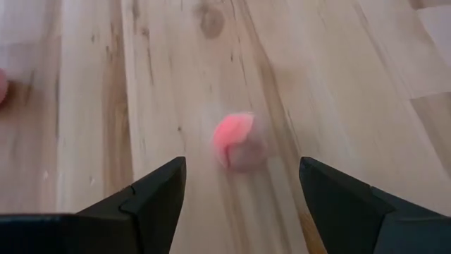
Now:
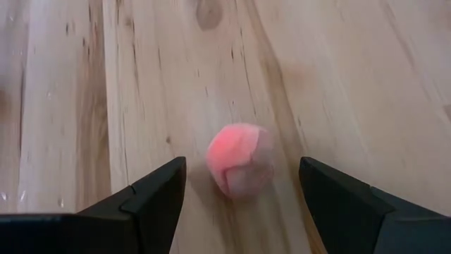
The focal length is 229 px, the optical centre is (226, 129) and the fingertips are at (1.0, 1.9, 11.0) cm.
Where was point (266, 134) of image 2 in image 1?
[260, 120]
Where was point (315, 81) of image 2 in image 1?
[302, 80]
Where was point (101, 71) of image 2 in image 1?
[122, 73]
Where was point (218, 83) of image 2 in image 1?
[220, 82]
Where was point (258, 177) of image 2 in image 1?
[253, 154]
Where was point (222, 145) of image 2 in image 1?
[224, 129]
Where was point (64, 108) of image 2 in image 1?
[92, 104]
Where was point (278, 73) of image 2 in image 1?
[271, 74]
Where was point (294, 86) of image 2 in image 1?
[285, 85]
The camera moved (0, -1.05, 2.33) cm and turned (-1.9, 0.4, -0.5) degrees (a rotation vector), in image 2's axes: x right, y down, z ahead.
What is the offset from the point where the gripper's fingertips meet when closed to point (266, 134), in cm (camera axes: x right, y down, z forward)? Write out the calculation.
Match in image 1: (260, 120)
Lens distortion: small
With the camera's turn undone = (260, 120) rotated by (1.9, -0.4, 0.5) degrees = (259, 113)
Shift in y = 113 - 134 = -21 px
Pixels from centre = 113 - 129 = -16 px
Depth = (focal length * move down - pixels from centre * move ahead) / shift = (229 * (-1.05) - (-16) * 2.33) / (-21) = (-240.45 - (-37.28)) / (-21) = -203.17 / (-21) = 9.7 cm
Right of the camera = (x - centre x) * depth / focal length = (266 - 226) * 9.7 / 229 = 1.7 cm
Down from the camera = (y - centre y) * depth / focal length = (134 - 129) * 9.7 / 229 = 0.2 cm
Offset = (right, down, depth) - fingertips = (1.7, 0.2, 9.7) - (1.0, 1.9, 11.0) = (0.7, -1.7, -1.3) cm
Would closing now pinch that exact spot? no
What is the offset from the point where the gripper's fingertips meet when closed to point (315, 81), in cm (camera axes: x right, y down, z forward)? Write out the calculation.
Match in image 1: (302, 80)
Lens distortion: small
With the camera's turn undone = (302, 80) rotated by (1.9, -0.4, 0.5) degrees = (301, 73)
Shift in x = 301 - 315 = -14 px
Pixels from centre = 301 - 226 = 75 px
Depth = (focal length * move right - pixels from centre * move ahead) / shift = (229 * 0 - 75 * 2.33) / (-14) = (0 - 174.75) / (-14) = -174.75 / (-14) = 12.5 cm
Right of the camera = (x - centre x) * depth / focal length = (315 - 226) * 12.5 / 229 = 4.9 cm
Down from the camera = (y - centre y) * depth / focal length = (81 - 129) * 12.5 / 229 = -2.6 cm
Offset = (right, down, depth) - fingertips = (4.9, -2.6, 12.5) - (1.0, 1.9, 11.0) = (3.9, -4.5, 1.5) cm
Would closing now pinch that exact spot? no
